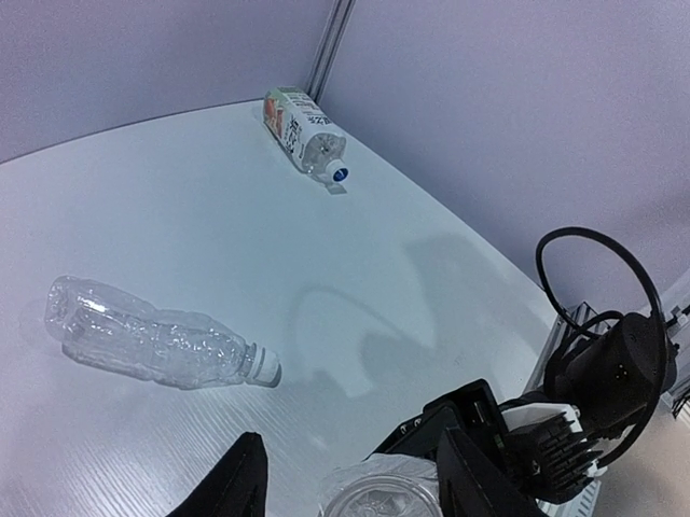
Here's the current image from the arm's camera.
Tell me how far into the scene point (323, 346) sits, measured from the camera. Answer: 0.368 m
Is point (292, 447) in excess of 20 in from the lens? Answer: no
